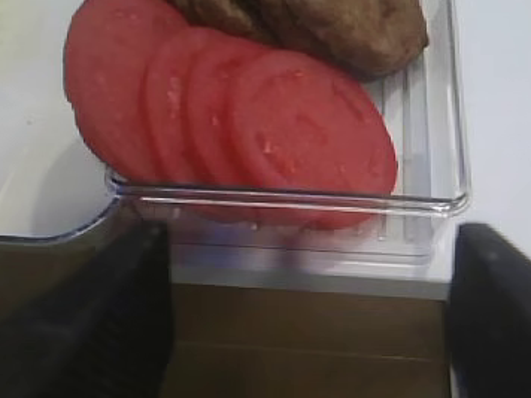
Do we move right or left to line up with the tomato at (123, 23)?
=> left
